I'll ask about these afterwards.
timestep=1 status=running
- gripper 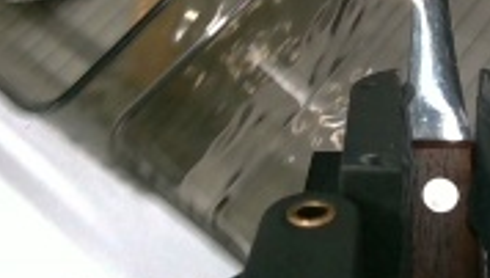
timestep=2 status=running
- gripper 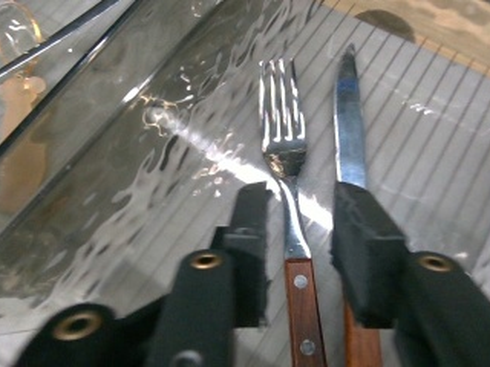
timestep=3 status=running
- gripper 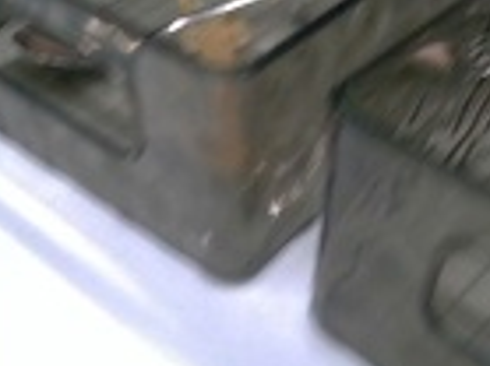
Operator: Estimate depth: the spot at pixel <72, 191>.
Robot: 25.4 centimeters
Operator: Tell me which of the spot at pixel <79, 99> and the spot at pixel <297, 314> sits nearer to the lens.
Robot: The spot at pixel <297, 314>
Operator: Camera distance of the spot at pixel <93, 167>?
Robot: 23.9 centimeters
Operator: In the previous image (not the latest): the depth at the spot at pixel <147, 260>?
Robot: 16.9 centimeters
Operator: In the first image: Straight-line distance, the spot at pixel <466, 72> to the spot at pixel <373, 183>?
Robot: 17.2 centimeters
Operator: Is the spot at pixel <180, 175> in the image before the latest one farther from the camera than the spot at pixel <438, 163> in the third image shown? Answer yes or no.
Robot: Yes
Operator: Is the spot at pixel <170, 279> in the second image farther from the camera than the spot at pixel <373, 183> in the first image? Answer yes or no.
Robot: Yes
